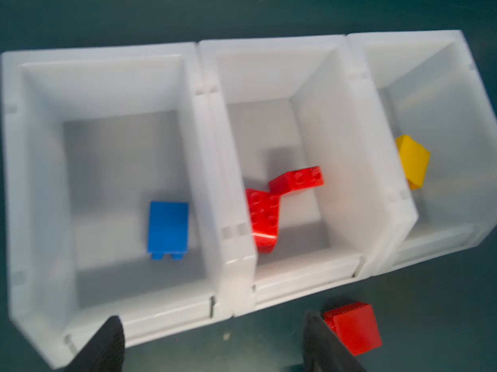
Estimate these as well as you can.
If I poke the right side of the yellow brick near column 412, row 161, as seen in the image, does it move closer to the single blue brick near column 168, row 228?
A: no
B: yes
B

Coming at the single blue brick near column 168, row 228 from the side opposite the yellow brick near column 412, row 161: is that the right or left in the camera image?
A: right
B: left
B

